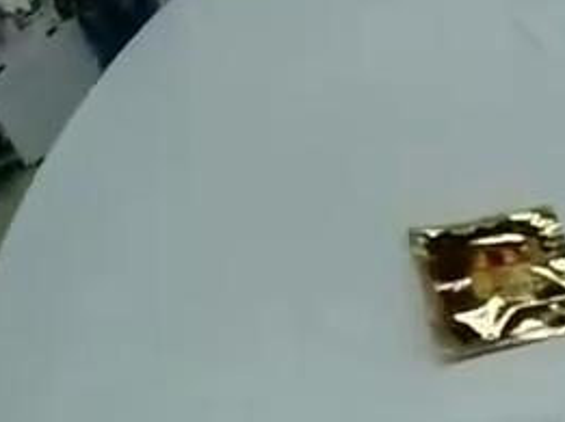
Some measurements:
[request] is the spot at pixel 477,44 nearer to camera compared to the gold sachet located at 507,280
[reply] no
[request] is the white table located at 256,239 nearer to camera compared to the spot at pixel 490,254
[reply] no
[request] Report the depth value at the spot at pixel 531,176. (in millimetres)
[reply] It's about 191 mm away.
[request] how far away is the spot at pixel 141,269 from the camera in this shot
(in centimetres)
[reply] The depth is 23.3 cm.
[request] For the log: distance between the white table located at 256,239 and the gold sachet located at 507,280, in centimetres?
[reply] Estimated: 11.4 cm.
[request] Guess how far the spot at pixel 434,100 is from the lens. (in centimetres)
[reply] Around 25.8 cm.
